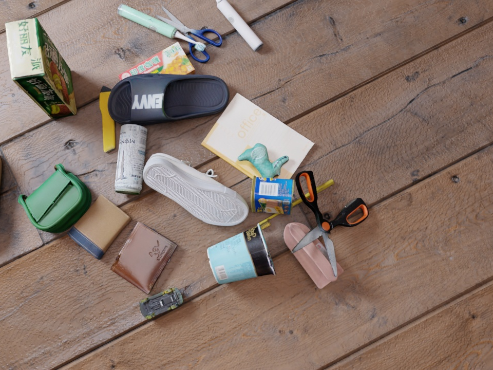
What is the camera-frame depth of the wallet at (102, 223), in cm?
101.1
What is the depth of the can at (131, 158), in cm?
101.6
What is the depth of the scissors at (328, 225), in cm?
96.9
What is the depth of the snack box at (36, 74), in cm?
95.2
